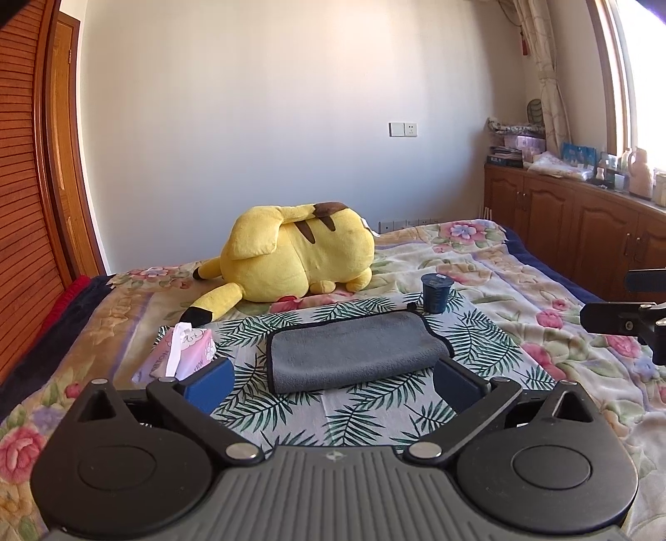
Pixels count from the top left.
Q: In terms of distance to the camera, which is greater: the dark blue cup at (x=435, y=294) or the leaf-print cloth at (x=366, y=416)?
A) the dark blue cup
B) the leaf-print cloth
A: A
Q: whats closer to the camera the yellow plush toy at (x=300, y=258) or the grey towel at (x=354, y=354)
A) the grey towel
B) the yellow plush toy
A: A
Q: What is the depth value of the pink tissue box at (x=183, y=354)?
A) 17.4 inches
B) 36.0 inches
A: A
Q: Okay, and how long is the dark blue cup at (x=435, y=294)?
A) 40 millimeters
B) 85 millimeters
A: B
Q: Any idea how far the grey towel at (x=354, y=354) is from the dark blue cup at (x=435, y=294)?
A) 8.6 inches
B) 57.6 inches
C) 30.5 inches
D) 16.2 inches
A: A
